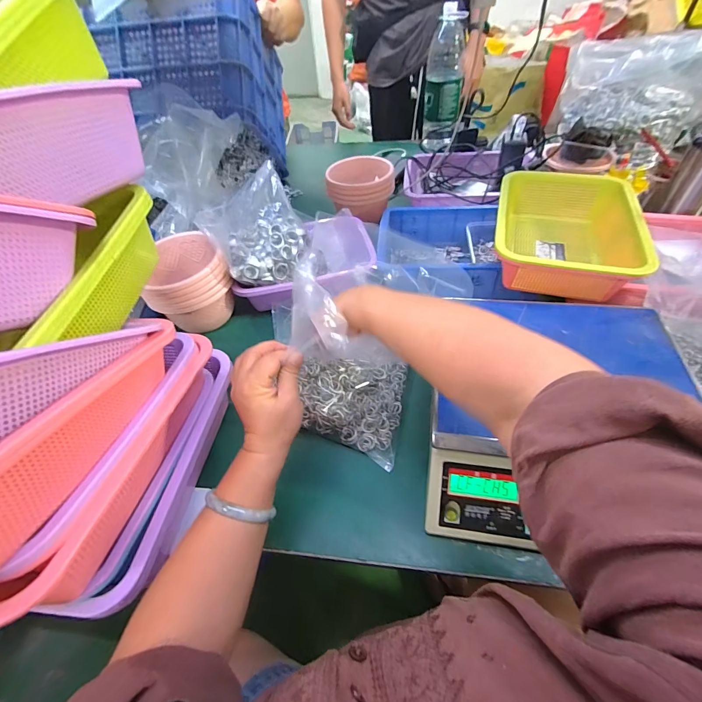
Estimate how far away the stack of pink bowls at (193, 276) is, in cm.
62.3
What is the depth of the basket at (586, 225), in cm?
55.3
